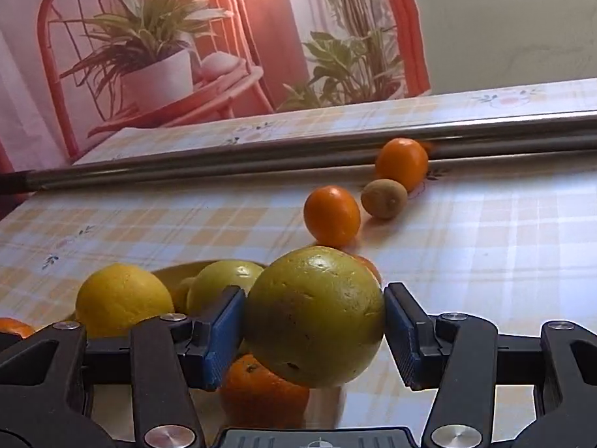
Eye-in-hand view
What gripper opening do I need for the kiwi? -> 2.7 centimeters.
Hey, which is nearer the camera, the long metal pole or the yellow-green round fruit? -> The yellow-green round fruit.
